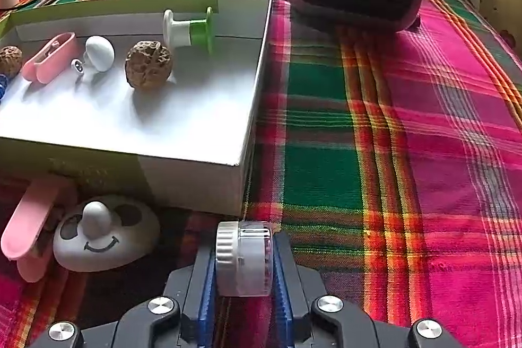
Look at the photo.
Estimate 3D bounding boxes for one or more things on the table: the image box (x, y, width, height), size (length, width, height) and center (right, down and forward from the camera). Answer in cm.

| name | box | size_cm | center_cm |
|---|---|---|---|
| white smiling face clip | [53, 195, 107, 77] | [4.1, 3.1, 2.6] | [-5.9, 2.5, 11.5] |

